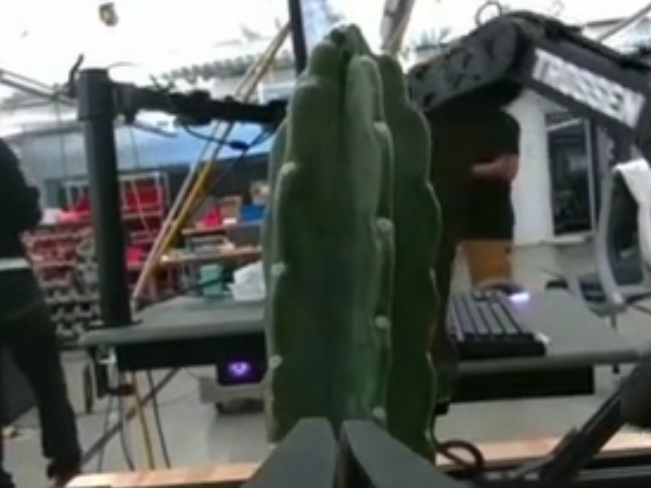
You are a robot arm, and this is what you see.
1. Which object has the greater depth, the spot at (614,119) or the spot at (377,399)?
the spot at (614,119)
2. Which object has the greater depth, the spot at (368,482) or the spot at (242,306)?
the spot at (242,306)
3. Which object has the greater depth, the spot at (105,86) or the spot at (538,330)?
the spot at (538,330)
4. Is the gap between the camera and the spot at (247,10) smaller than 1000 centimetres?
yes
